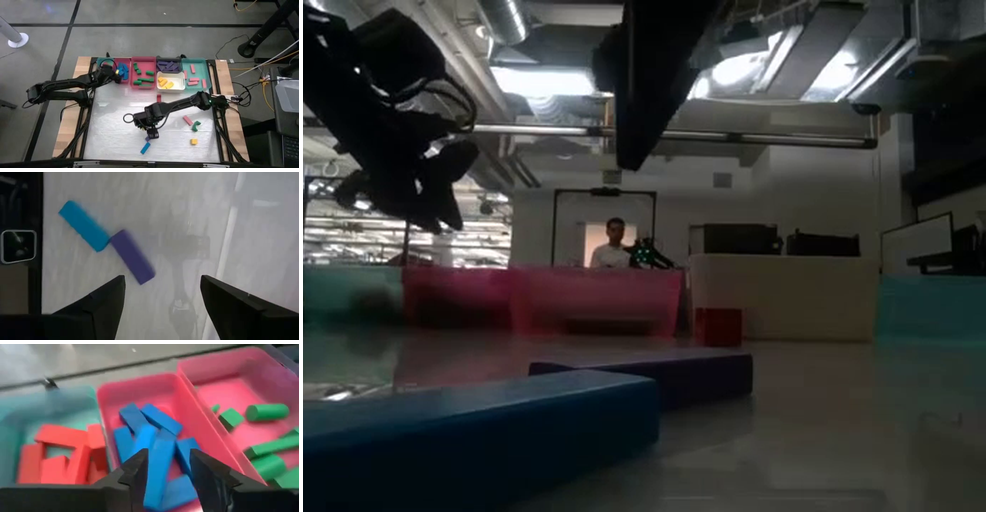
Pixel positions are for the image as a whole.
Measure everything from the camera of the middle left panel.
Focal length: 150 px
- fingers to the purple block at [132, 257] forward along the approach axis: 94 millimeters
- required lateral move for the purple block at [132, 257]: left
